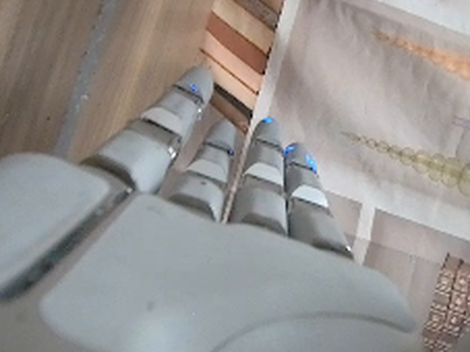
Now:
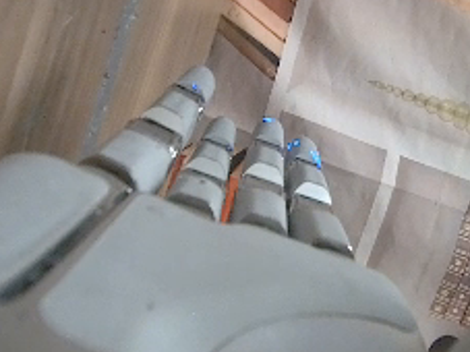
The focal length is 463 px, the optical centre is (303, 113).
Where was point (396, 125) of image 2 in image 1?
[371, 177]
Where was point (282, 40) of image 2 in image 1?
[255, 92]
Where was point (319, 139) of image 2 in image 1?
hidden
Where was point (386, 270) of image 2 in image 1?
hidden
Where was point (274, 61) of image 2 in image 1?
[246, 113]
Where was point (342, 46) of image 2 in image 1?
[316, 98]
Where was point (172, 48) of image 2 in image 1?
[136, 112]
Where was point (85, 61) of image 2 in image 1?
[29, 148]
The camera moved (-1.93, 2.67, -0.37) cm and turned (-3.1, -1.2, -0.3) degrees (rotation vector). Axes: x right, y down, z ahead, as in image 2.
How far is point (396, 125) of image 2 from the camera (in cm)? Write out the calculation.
Same point in image 1: (371, 177)
Lens distortion: small, but non-square pixels can throw off triangulation
Depth: about 53.7 cm
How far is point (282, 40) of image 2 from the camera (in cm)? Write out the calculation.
Same point in image 1: (255, 92)
Lens distortion: small, but non-square pixels can throw off triangulation
Depth: about 52.6 cm
